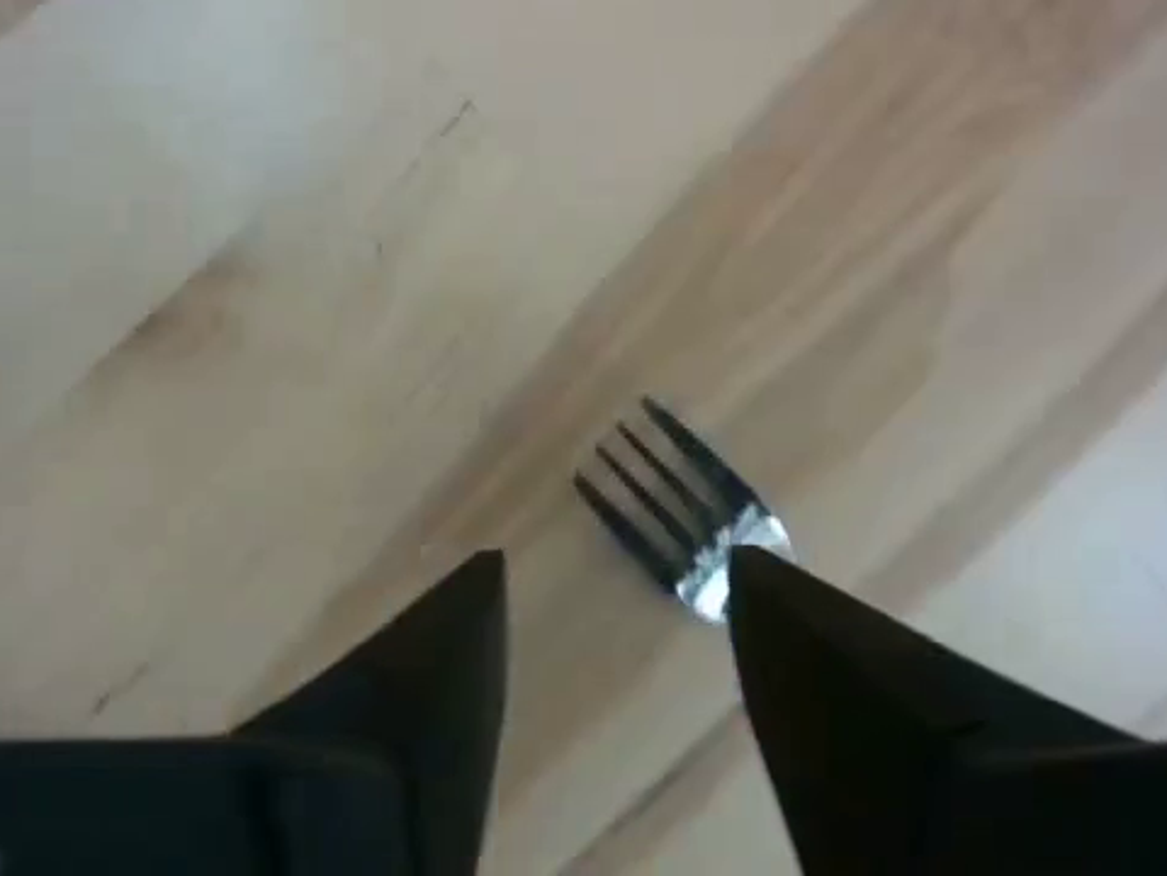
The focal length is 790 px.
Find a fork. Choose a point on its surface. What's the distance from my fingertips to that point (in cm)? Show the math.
Where the fingertips would meet: pixel (618, 583), depth ~ 11.0 cm
Fork: pixel (723, 519), depth ~ 18.2 cm
Forward = object depth - fingertip depth = 18.2 - 11.0 = 7.2 cm
Right of the fingertips ~ 3.1 cm
Down from the fingertips ~ -0.2 cm
Total distance = sqrt(forward**2 + right**2 + down**2) = sqrt(7.2**2 + 3.1**2 + (-0.2)**2) = 7.8 cm
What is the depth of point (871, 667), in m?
0.070
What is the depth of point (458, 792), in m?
0.074
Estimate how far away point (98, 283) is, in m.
0.153
